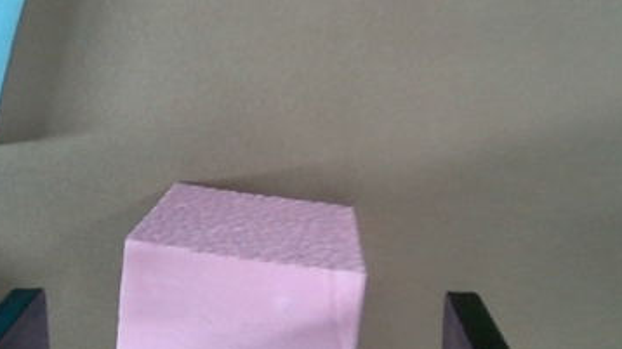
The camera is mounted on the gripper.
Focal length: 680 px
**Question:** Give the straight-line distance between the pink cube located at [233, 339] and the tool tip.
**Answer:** 0.7 centimetres

